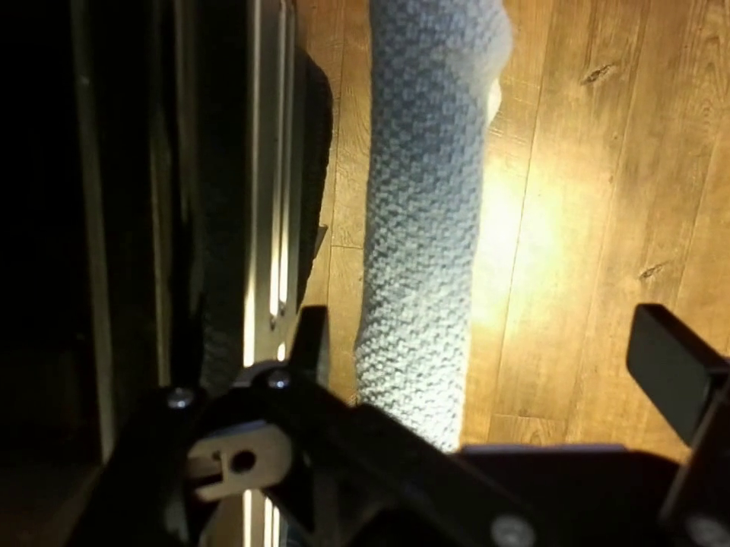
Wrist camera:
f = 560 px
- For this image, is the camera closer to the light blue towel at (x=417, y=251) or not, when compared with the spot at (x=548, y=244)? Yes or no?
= Yes.
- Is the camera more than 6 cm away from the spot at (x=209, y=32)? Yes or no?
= Yes.
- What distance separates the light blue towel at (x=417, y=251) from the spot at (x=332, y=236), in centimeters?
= 85.1
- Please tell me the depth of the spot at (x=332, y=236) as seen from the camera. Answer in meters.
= 1.017
